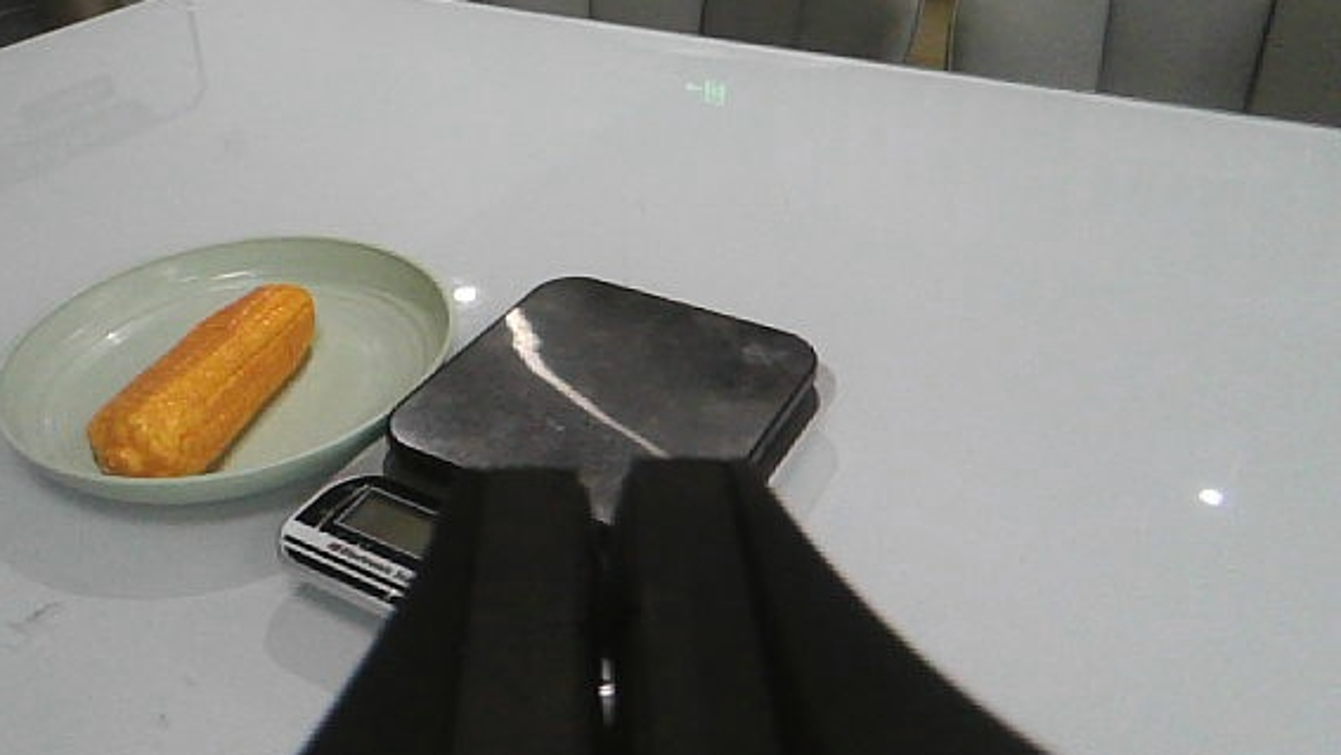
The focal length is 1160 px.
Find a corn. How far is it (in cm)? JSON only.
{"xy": [188, 408], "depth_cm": 46.0}
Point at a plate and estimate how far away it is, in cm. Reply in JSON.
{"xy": [381, 308], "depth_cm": 57.7}
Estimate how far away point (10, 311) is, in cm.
61.3
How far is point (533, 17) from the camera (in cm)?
103.7
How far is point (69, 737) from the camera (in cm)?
37.5
